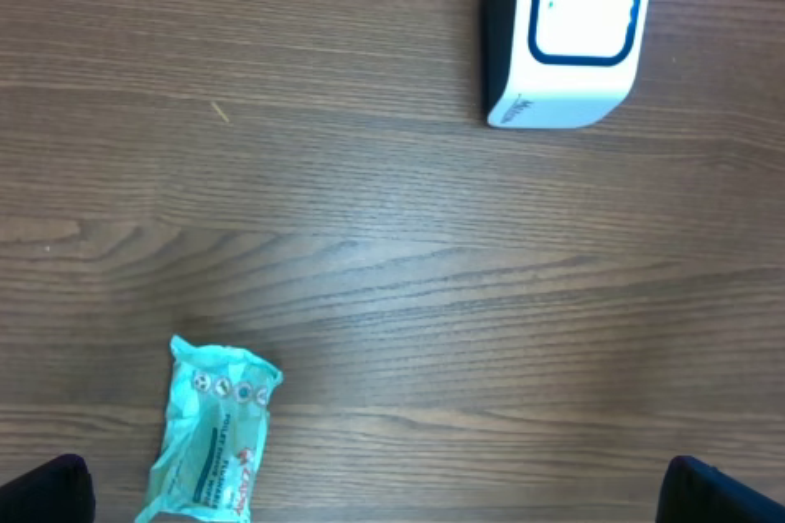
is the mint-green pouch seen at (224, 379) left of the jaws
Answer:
Yes
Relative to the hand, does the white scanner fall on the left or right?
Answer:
Right
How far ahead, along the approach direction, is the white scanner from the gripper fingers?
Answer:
30.3cm
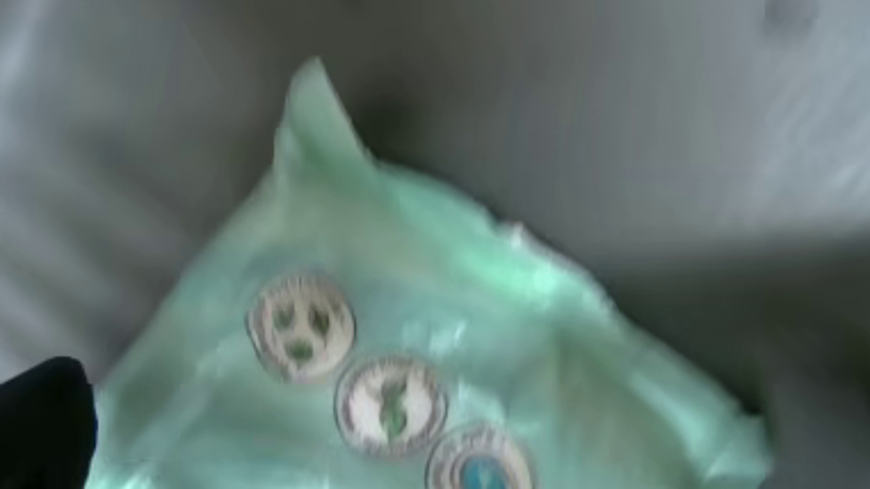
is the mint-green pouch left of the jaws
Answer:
Yes
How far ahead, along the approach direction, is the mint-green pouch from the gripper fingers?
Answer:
0.6cm
